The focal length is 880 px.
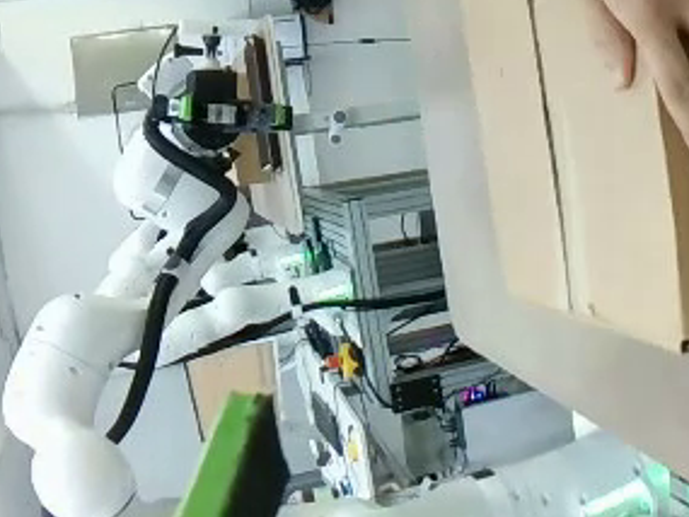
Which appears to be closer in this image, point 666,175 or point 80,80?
point 666,175

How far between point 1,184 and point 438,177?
4.273 m

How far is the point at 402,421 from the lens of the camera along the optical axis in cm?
247.2

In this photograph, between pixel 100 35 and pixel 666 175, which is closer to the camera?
pixel 666 175

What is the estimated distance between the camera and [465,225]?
1.022 metres

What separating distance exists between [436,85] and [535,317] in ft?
1.062

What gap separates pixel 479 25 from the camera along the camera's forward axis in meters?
0.599

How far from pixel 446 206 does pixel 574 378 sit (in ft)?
1.115

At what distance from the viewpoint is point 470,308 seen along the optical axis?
1.062 metres

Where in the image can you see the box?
[653,160]

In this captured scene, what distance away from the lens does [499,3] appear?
0.559m

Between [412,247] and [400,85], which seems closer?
[412,247]

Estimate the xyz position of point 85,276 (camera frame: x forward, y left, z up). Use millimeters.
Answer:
(4983, 1516, -128)

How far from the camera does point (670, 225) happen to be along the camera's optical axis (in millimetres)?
417

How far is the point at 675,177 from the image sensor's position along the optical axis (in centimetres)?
41.1

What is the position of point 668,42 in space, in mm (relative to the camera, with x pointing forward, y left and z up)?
(391, -155, 103)

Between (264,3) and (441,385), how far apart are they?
10.239ft

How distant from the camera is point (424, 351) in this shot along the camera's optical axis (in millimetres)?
2449
